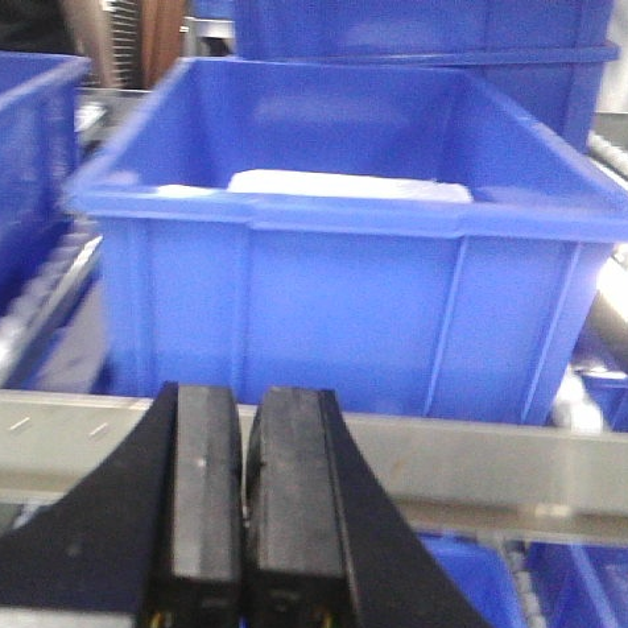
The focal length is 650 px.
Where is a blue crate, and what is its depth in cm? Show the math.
Position in the image: (348, 292)
Edge pixels: (93, 217), (607, 256)
Span in pixels = sqrt((607 - 93)^2 + (256 - 217)^2) = 515 px
Real span ≈ 32.4 cm
Depth = focal length * real span / span in pixels = 650 * 32.4 / 515 = 40.9 cm
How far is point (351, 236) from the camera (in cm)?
40.3
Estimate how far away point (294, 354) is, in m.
0.452
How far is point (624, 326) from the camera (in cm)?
63.0
